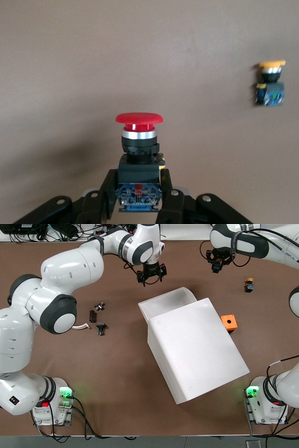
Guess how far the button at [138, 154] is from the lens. 140mm
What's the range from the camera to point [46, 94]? 316mm
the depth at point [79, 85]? 317mm
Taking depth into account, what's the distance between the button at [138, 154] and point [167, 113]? 203mm
